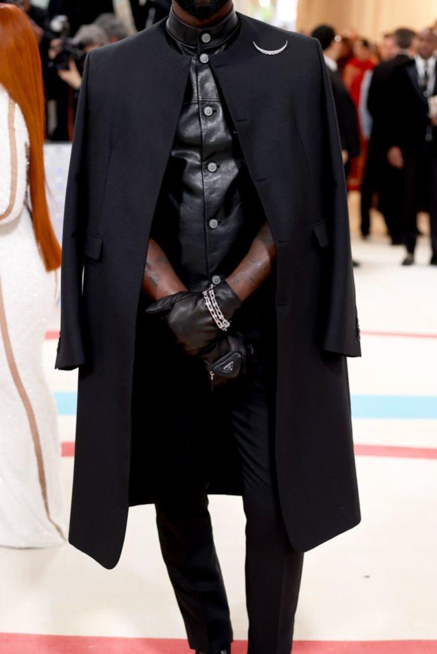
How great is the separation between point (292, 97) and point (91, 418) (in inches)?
28.0

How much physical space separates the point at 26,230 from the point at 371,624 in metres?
1.41

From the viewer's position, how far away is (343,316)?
6.20 feet

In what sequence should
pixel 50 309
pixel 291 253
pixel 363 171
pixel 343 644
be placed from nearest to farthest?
pixel 291 253, pixel 343 644, pixel 50 309, pixel 363 171

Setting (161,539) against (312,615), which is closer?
(161,539)

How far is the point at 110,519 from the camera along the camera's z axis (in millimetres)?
1938

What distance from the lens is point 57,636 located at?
8.10ft

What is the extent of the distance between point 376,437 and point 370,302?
8.21ft

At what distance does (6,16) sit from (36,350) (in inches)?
36.3

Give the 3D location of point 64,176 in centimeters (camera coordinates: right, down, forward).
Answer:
(-92, -91, 616)

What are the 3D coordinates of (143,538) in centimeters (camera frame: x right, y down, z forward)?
(-22, 62, 299)

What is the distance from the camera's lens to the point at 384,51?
30.2 ft

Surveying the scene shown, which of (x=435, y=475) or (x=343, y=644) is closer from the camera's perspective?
(x=343, y=644)

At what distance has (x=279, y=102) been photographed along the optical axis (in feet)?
6.01

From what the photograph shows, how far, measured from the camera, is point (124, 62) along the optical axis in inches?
74.0

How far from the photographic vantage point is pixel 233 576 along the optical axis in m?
2.74

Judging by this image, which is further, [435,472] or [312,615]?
[435,472]

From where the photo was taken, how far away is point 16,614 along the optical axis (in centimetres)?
257

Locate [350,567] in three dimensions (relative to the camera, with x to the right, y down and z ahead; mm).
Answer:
(362, 662, 2831)

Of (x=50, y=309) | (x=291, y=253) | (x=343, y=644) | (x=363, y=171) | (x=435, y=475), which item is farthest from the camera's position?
(x=363, y=171)

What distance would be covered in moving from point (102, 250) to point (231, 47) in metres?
0.44

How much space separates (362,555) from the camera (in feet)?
9.51

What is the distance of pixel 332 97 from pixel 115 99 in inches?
15.7
